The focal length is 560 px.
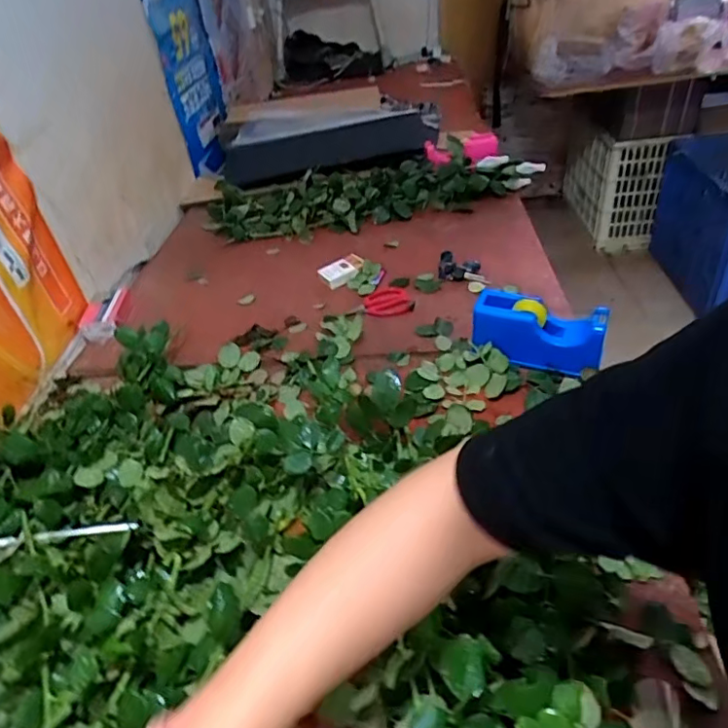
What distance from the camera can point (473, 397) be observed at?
0.859m

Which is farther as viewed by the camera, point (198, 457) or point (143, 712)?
point (198, 457)

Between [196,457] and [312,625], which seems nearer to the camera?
[312,625]

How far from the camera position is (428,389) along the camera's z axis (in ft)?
2.865

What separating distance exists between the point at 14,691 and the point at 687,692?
63.6cm

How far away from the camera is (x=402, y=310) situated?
1.068 metres

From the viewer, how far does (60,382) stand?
103.8cm

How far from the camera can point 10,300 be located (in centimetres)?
96.9

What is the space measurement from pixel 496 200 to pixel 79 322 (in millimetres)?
1077

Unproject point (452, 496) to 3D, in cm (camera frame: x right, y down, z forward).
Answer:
(5.3, 7.9, 33.2)

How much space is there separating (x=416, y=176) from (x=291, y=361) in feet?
2.728

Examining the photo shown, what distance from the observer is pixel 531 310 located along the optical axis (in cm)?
85.6

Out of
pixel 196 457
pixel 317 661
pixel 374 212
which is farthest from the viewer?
pixel 374 212

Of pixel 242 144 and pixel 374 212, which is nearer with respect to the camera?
pixel 374 212

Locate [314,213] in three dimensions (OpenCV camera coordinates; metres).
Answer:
(-0.138, -0.422, 1.559)

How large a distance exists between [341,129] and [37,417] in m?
1.431

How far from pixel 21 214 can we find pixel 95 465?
1.773ft

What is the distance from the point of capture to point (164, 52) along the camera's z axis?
1819mm

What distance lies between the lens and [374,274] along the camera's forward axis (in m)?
1.193

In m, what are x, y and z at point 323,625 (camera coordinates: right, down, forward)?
(-0.023, 0.149, 0.318)

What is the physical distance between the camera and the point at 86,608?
59.8cm

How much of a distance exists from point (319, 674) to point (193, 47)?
7.792ft

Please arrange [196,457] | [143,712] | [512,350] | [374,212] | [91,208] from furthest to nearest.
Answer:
1. [374,212]
2. [91,208]
3. [512,350]
4. [196,457]
5. [143,712]
